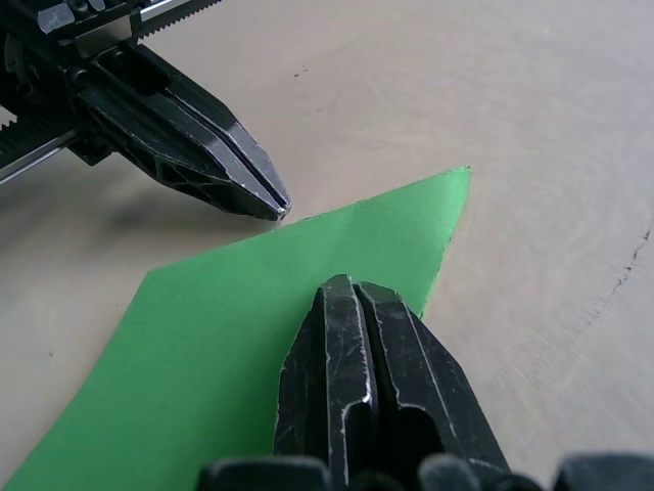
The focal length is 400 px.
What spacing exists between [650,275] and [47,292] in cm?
19.5

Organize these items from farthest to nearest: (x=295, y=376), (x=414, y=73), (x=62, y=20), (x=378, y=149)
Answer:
(x=414, y=73)
(x=378, y=149)
(x=62, y=20)
(x=295, y=376)

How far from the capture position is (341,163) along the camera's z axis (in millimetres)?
145

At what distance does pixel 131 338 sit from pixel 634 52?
0.198 m

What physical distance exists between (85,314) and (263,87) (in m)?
0.127

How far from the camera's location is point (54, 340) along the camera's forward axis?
13.5cm

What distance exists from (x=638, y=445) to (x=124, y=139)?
0.488ft

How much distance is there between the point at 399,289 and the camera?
0.350 ft

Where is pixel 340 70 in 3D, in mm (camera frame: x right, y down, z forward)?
(6, -81, 185)

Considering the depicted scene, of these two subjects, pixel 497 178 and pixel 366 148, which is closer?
pixel 497 178

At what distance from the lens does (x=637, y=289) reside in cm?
9.3

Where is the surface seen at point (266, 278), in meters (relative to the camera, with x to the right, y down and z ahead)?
(-0.018, 0.010, 0.117)

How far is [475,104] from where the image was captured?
0.147 meters

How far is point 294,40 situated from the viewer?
0.702 feet

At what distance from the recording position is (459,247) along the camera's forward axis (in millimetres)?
111

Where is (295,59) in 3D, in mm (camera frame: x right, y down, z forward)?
(-16, -94, 202)

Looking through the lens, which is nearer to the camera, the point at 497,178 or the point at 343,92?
the point at 497,178

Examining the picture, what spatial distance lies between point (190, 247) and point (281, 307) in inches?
2.07

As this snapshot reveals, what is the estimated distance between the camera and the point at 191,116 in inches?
4.96

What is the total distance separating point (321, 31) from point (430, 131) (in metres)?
0.109

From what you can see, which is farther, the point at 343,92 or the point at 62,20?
the point at 343,92

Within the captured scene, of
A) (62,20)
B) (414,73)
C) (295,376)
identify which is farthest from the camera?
(414,73)

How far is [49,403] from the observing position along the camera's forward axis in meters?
0.119
